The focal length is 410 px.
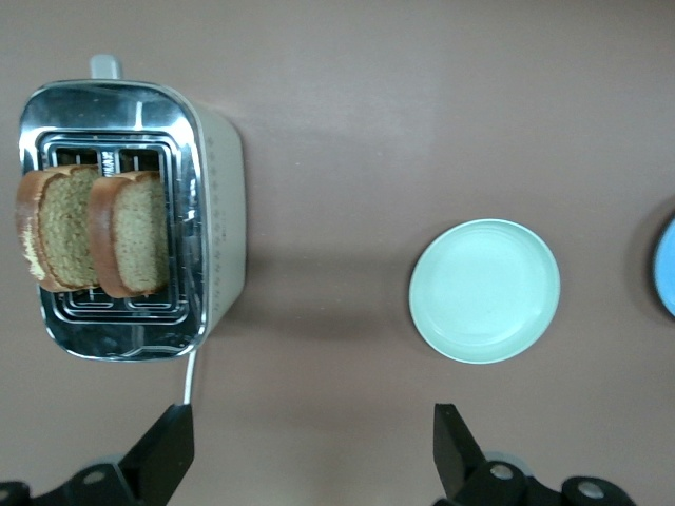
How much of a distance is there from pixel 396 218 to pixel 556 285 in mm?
231

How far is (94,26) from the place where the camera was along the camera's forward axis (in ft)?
1.594

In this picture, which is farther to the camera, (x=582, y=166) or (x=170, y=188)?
(x=582, y=166)

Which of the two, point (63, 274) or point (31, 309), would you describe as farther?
point (31, 309)

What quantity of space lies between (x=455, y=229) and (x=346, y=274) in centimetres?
15.3

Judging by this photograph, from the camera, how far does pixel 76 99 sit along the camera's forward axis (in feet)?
1.082

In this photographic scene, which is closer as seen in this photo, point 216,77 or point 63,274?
point 63,274

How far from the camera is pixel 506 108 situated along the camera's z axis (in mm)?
514

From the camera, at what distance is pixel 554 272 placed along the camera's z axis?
21.16 inches

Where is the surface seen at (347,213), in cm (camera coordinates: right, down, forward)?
(0.8, -5.8, 53.6)

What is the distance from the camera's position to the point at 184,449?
0.142m

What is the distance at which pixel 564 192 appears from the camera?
0.537 m

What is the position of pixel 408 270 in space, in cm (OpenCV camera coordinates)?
(9.1, 1.7, 55.3)

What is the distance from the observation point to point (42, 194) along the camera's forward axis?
0.309m

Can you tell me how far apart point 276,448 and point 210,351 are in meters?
0.177

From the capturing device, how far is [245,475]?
0.608m

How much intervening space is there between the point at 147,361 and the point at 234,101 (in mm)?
321

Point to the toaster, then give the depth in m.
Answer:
(219,221), 0.397 m
